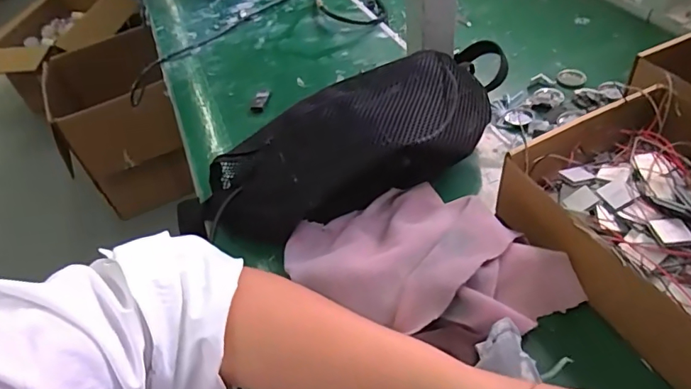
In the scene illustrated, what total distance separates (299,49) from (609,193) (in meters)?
0.452

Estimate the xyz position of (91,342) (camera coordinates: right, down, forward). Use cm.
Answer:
(-13.5, 7.8, 25.5)

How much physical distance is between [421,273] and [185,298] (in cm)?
15.5

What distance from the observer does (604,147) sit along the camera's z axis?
15.81 inches

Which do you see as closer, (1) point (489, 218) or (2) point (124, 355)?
(2) point (124, 355)

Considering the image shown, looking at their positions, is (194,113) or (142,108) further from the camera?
(142,108)

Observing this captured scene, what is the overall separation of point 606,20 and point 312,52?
1.307 feet

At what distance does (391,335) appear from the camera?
0.954 feet

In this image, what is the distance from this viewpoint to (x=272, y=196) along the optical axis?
1.366 ft

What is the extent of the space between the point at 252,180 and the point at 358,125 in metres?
0.104

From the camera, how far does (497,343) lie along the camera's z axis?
292 mm

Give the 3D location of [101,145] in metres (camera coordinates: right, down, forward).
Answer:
(-0.691, -0.137, 1.358)

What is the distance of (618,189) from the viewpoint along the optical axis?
0.339m

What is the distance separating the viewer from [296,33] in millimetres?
696

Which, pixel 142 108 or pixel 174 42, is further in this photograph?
pixel 142 108

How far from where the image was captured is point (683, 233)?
0.303 m

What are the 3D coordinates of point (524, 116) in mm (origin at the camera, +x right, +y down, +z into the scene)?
(196, -86, 525)

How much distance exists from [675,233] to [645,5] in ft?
1.589

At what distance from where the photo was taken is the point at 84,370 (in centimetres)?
24.6

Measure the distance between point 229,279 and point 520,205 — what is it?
0.227 meters

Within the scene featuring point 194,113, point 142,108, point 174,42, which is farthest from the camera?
point 142,108

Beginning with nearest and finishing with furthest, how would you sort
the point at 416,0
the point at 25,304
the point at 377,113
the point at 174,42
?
the point at 25,304 → the point at 377,113 → the point at 416,0 → the point at 174,42

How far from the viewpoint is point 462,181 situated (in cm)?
46.6
